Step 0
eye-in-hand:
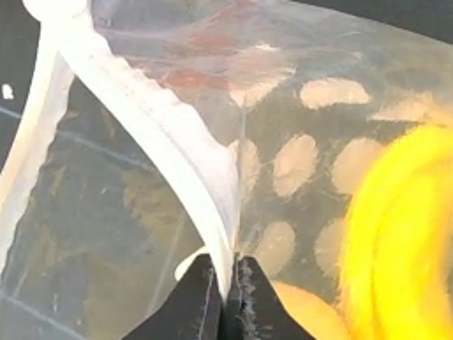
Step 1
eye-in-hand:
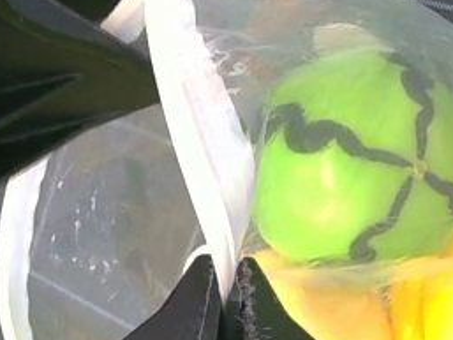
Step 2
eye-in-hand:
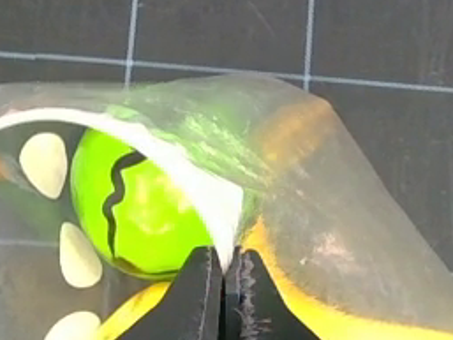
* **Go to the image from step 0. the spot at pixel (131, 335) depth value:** 9 centimetres
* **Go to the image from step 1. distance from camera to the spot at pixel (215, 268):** 13 centimetres
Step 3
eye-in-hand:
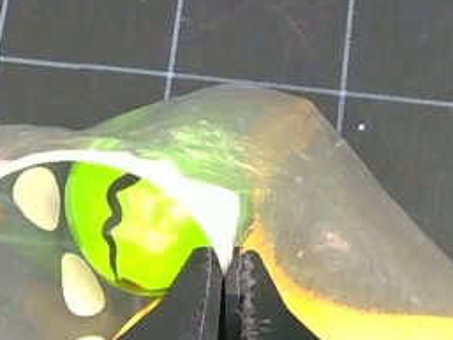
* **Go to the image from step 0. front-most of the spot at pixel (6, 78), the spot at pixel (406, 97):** The spot at pixel (406, 97)
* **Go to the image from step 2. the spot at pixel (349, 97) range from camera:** 41 centimetres
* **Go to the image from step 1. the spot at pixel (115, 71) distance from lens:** 19 centimetres
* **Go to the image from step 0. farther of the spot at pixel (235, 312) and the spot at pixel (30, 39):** The spot at pixel (30, 39)
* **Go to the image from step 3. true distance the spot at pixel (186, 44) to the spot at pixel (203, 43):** 1 centimetre
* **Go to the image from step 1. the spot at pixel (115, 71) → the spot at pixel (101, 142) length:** 22 centimetres
